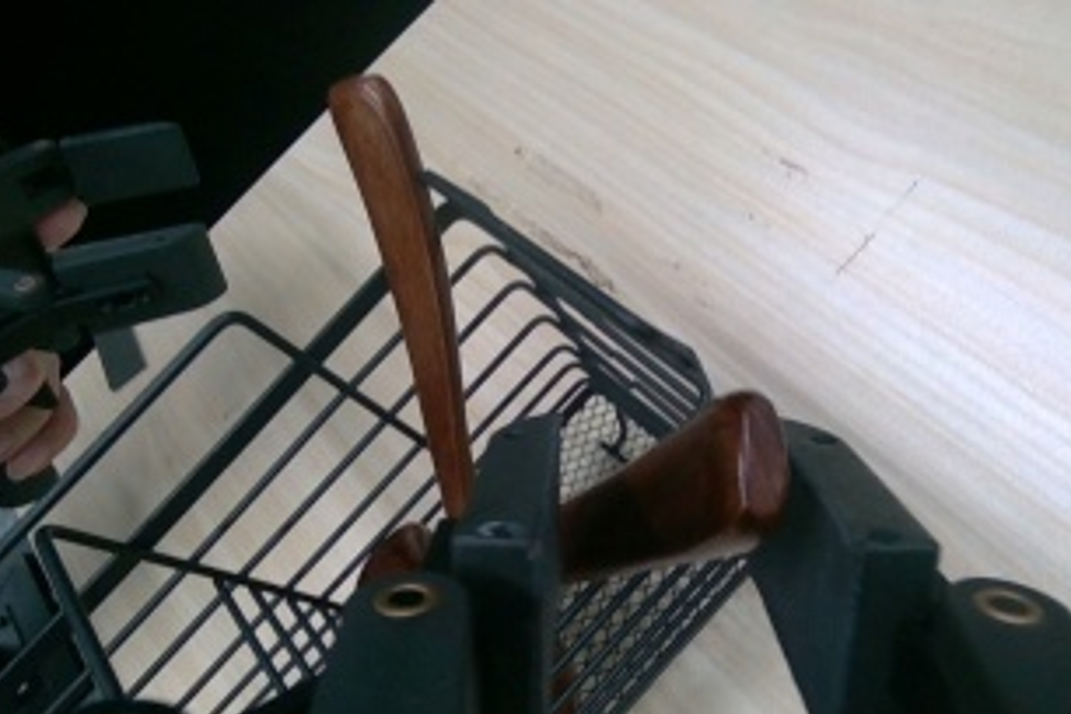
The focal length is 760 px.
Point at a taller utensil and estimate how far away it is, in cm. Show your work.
Pixel: (404, 264)
Endpoints: (394, 299), (448, 284)
Size in the image = √((448 - 394)² + (299 - 284)²) = 56 px
Actual size ≈ 1.2 cm
Depth = focal length × actual size / size in the image = 760 × 1.2 / 56 = 16.3 cm
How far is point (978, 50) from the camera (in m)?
0.286
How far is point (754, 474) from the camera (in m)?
0.068
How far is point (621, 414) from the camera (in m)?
0.270
